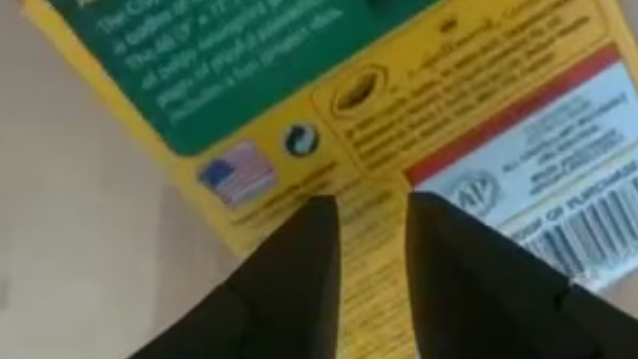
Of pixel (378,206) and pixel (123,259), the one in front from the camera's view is pixel (378,206).
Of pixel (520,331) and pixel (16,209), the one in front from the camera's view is pixel (520,331).
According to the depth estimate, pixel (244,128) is 0.095 metres from the camera.
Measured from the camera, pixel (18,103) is 0.112 metres away.
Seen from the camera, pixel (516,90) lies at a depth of 0.101 metres.
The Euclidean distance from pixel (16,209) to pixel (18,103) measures 0.020 metres.
